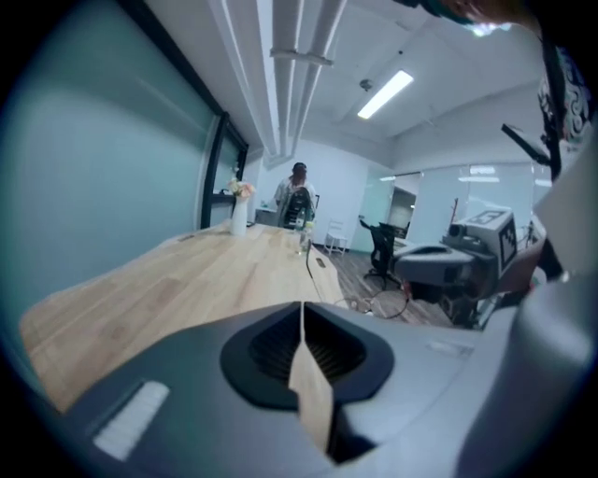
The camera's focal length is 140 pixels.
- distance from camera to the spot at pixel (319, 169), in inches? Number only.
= 124.8
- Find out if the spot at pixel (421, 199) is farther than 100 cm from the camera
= yes
